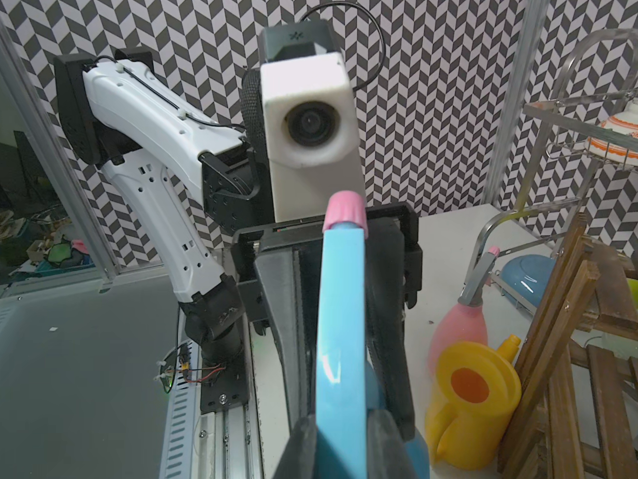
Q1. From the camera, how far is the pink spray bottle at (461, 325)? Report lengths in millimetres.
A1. 429 mm

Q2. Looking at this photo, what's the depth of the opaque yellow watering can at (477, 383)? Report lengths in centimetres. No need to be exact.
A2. 37 cm

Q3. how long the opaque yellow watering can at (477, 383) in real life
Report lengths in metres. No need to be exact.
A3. 0.14 m

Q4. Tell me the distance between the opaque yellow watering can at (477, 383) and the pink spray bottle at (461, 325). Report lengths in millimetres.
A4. 74 mm

